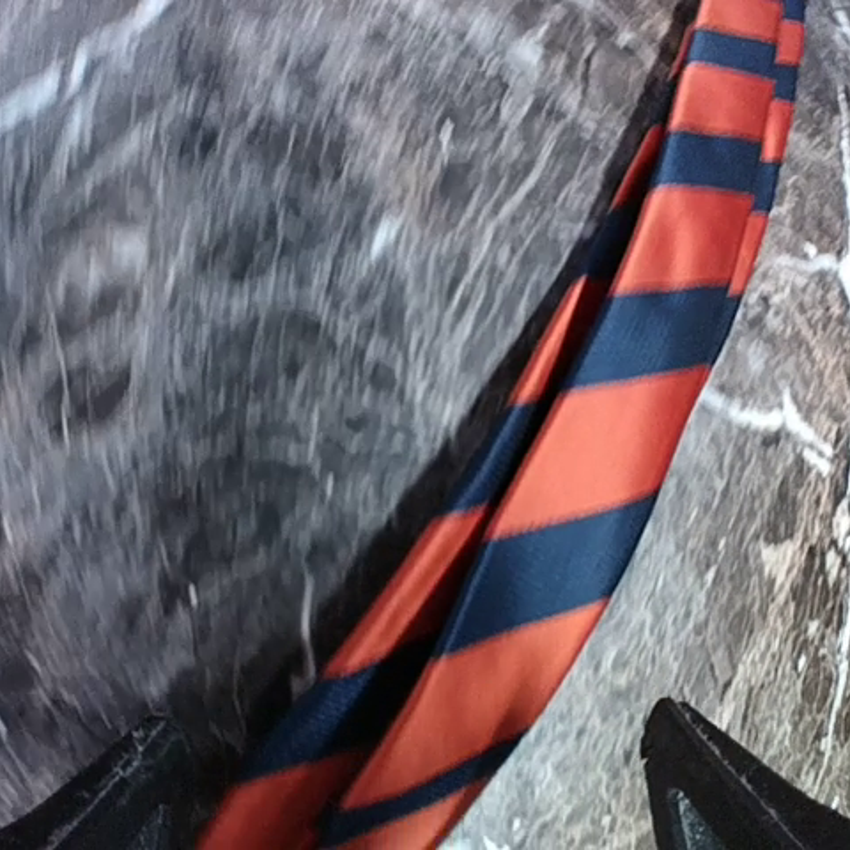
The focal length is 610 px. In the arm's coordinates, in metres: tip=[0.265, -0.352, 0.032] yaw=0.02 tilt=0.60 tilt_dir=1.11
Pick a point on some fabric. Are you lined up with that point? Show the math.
Fabric: pixel (479, 627)
Spot straight below the gripper: (399, 722)
Gap right in the picture ≈ 0.015 m
Gap up in the picture ≈ 0.018 m
Picture right, in the arm's axes = (cos(yaw), sin(yaw)) = (cos(0.02), sin(0.02)) = (1.000, 0.020)
Picture up, in the arm's axes = (-sin(yaw), cos(yaw)) = (-0.020, 1.000)
Move = gap right × picture right + gap up × picture up = 0.015 × (1.000, 0.020) + 0.018 × (-0.020, 1.000) = (0.015, 0.018) m
New position = tip + move = (0.265, -0.352) + (0.015, 0.018) = (0.280, -0.334) m
Distance to move = √(0.015² + 0.018²) = 0.023 m
Lined up (within 0.02 m)? 0.023 ≥ 0.02, so no
